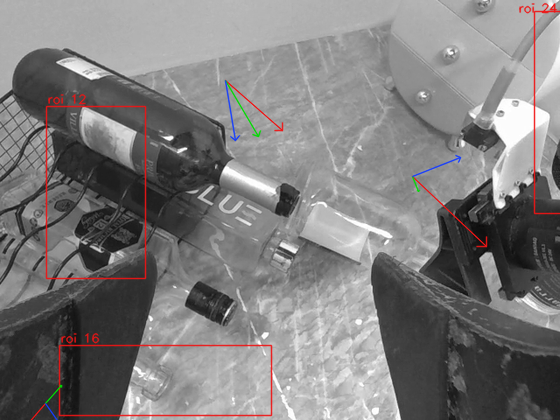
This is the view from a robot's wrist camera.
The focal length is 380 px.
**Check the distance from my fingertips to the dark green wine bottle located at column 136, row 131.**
about 23.3 centimeters

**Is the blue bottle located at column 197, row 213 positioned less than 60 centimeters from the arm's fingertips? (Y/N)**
Y

